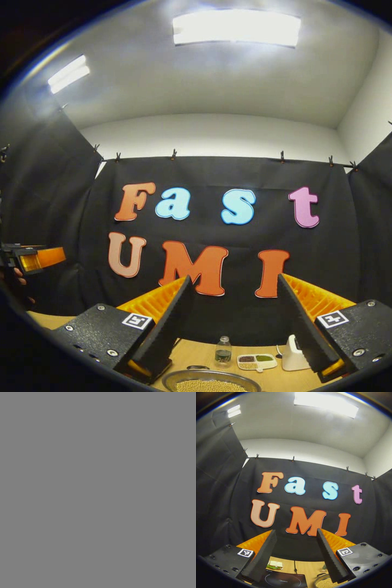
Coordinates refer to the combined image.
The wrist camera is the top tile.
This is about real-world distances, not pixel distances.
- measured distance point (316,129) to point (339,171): 198.5cm
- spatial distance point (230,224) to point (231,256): 18.9cm
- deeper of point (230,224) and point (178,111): Point (178,111)
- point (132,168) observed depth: 113.6cm
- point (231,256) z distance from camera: 78.6cm
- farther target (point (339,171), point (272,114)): Point (272,114)
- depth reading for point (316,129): 218.8cm
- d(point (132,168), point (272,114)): 243.5cm
